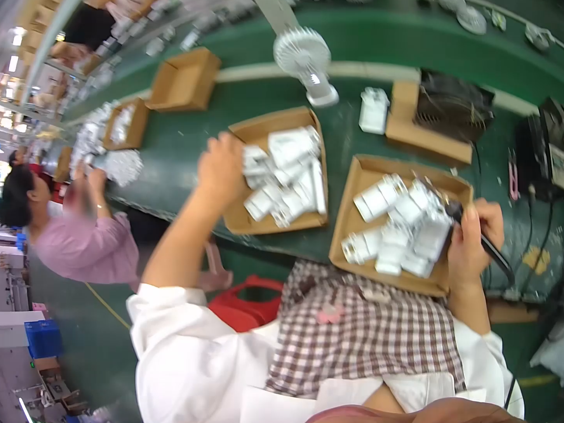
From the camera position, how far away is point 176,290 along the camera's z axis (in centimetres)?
31.3

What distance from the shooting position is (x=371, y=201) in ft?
1.340

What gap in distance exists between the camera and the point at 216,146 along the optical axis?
1.315 feet

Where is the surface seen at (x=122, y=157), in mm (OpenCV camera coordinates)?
(-576, -196, 712)

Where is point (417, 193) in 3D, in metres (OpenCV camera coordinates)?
(0.233, -0.030, 0.362)

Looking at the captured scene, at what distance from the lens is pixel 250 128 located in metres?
0.465

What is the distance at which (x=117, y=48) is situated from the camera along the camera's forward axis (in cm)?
121.9

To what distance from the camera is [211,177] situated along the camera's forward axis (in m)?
0.369

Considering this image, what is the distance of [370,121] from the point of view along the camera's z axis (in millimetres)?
420

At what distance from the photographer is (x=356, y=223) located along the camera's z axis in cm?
41.8

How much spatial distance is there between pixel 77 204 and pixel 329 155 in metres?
0.899

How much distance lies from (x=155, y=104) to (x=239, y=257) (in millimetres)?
960

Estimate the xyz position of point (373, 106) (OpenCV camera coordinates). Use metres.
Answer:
(0.185, -0.211, 0.425)

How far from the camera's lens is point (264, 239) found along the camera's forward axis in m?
0.493

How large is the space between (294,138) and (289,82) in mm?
248

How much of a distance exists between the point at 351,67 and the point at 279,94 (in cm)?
21.6

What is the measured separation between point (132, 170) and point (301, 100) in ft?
1.926

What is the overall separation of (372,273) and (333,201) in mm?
148
